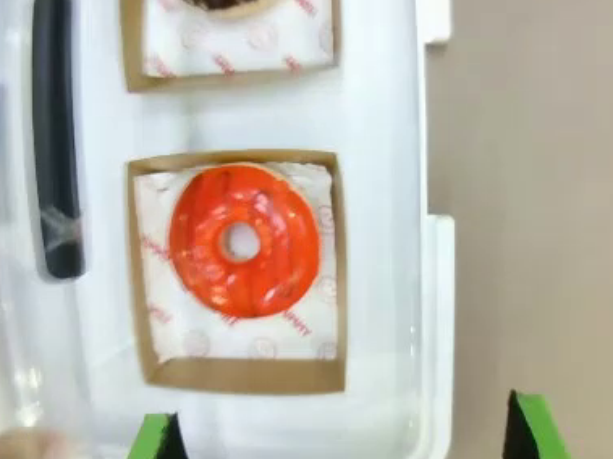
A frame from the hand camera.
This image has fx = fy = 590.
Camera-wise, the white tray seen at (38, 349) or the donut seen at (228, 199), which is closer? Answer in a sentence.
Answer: That would be the donut.
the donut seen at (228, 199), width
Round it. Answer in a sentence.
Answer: It measures about 9cm.
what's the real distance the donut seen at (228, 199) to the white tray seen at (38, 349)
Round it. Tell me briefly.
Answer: Somewhere around 20cm.
